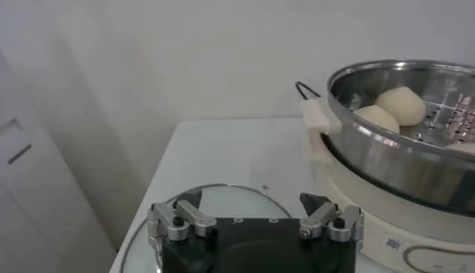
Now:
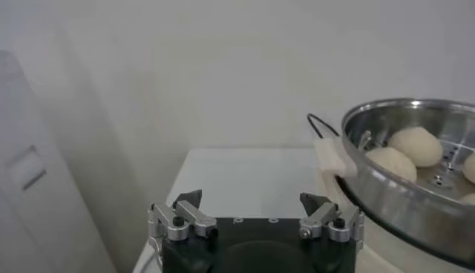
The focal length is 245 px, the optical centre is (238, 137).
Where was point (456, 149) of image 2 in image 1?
[438, 109]
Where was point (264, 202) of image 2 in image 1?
[253, 168]
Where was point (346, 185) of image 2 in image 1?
[331, 142]
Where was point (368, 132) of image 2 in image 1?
[355, 95]
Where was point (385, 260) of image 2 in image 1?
[367, 212]
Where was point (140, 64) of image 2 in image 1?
[123, 32]
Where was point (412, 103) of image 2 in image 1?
[396, 64]
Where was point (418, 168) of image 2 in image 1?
[401, 126]
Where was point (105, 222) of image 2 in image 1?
[97, 198]
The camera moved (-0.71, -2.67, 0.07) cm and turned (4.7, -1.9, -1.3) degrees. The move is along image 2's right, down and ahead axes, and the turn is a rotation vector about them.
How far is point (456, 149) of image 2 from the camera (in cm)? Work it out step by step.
Match in image 1: (438, 109)
Lens distortion: small
With the camera's turn undone = (438, 109) rotated by (-4.7, 1.9, 1.3) degrees = (451, 133)
Disparity in y = 133 - 149 = -16 px
Pixels from centre = 133 - 137 = -4 px
Depth = (focal length · move down - pixels from centre · move ahead) / disparity = (245 · (-2.67) - (-4) · 0.07) / (-16) = (-654.15 - (-0.28)) / (-16) = -653.87 / (-16) = 40.9 cm
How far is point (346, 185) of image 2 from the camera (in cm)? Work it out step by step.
Match in image 1: (331, 142)
Lens distortion: small
With the camera's turn undone = (331, 142) rotated by (-4.7, 1.9, 1.3) degrees = (341, 165)
Disparity in y = 165 - 185 = -20 px
Pixels from centre = 165 - 137 = 28 px
Depth = (focal length · move down - pixels from centre · move ahead) / disparity = (245 · (-2.67) - 28 · 0.07) / (-20) = (-654.15 - 1.96) / (-20) = -656.11 / (-20) = 32.8 cm
